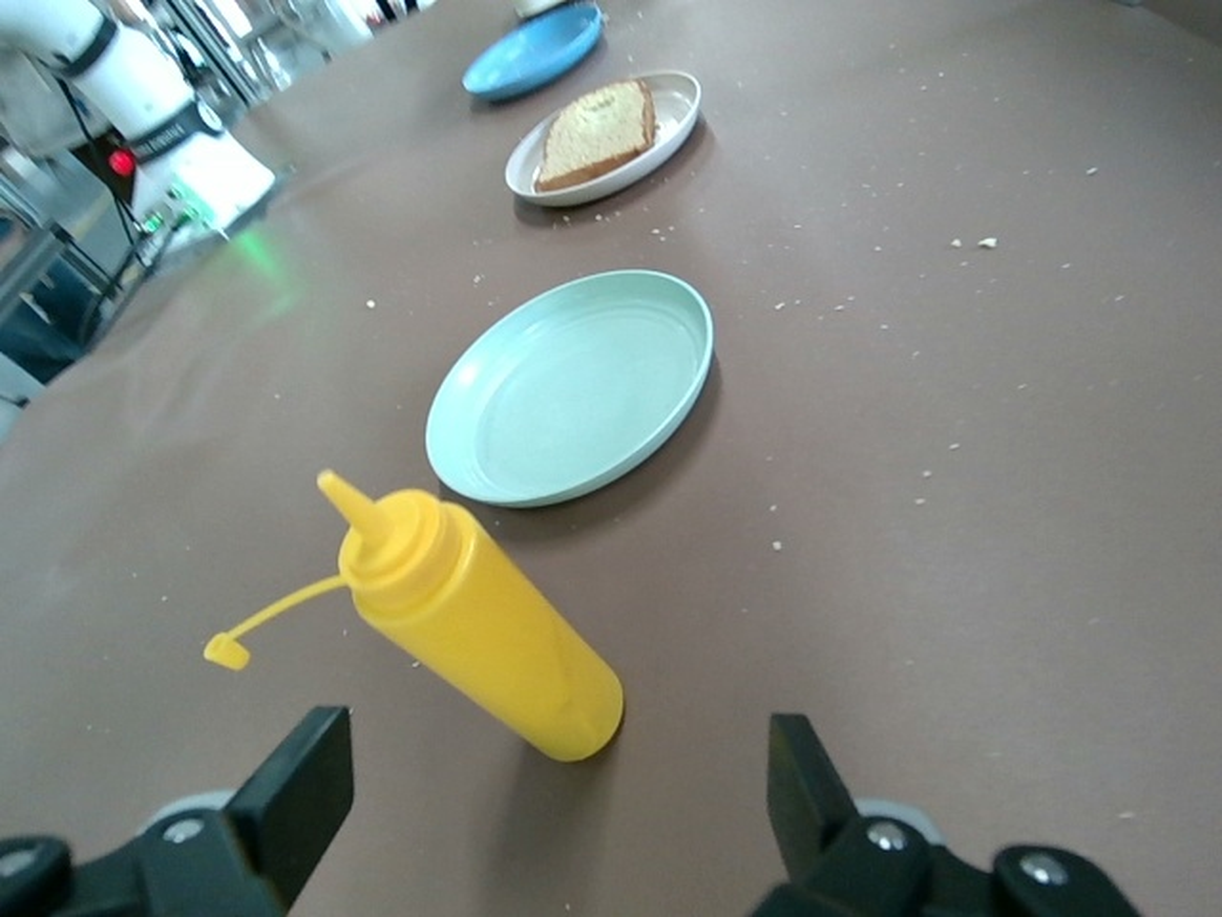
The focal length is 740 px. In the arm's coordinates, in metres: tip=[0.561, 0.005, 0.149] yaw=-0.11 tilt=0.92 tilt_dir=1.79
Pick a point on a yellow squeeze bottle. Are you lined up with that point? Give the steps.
Yellow squeeze bottle: at (426, 574)
Spot straight below the gripper: (751, 879)
Error right in the picture ≈ -0.054 m
Error up in the picture ≈ 0.060 m
Picture right, in the arm's axes = (cos(yaw), sin(yaw)) = (cos(-0.11), sin(-0.11)) = (0.994, -0.110)
Picture up, in the arm's axes = (-sin(yaw), cos(yaw)) = (0.110, 0.994)
Move = error right × picture right + error up × picture up = -0.054 × (0.994, -0.110) + 0.060 × (0.110, 0.994) = (-0.047, 0.066) m
Goal = tip + move = (0.561, 0.005) + (-0.047, 0.066) = (0.514, 0.071) m
Length of the move = √((-0.047)² + 0.066²) = 0.081 m
Lined up (within 0.02 m)? 0.081 ≥ 0.02, so no
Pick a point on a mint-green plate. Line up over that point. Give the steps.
Mint-green plate: at (583, 381)
Spot straight below the gripper: (751, 879)
Error right in the picture ≈ -0.072 m
Error up in the picture ≈ 0.302 m
Picture right, in the arm's axes = (cos(yaw), sin(yaw)) = (cos(-0.11), sin(-0.11)) = (0.994, -0.110)
Picture up, in the arm's axes = (-sin(yaw), cos(yaw)) = (0.110, 0.994)
Move = error right × picture right + error up × picture up = -0.072 × (0.994, -0.110) + 0.302 × (0.110, 0.994) = (-0.038, 0.308) m
Goal = tip + move = (0.561, 0.005) + (-0.038, 0.308) = (0.523, 0.313) m
Length of the move = √((-0.038)² + 0.308²) = 0.310 m
Lined up before the move (within 0.02 m)? 0.310 ≥ 0.02, so no
